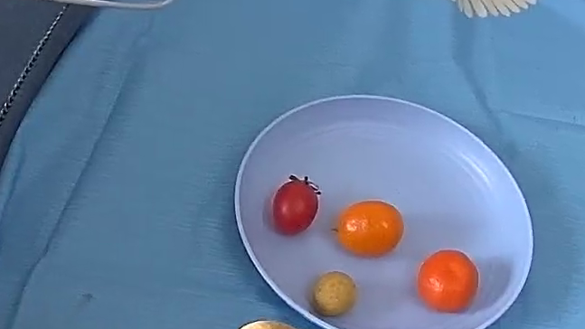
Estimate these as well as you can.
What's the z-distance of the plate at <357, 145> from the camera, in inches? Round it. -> ~18 in
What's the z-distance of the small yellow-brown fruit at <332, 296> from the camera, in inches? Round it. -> ~15 in
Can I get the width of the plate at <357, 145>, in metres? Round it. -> ~0.19 m
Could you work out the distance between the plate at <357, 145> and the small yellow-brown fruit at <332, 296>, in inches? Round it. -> ~5 in
